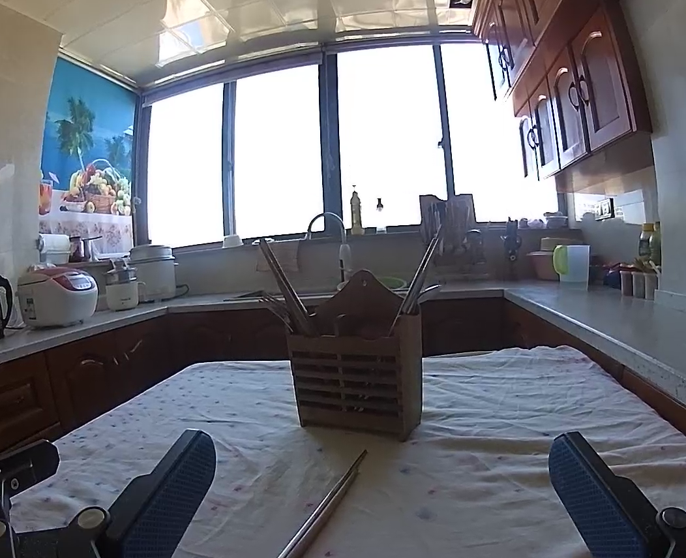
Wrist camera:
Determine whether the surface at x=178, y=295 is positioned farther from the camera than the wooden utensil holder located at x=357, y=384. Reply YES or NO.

YES

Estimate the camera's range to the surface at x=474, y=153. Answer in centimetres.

211.8 centimetres

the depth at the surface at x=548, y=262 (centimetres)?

161.8 centimetres

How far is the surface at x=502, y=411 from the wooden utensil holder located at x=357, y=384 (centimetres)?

18.7 centimetres

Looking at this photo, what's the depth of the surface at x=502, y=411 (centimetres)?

44.9 centimetres

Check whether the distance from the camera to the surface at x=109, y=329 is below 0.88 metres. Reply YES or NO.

NO

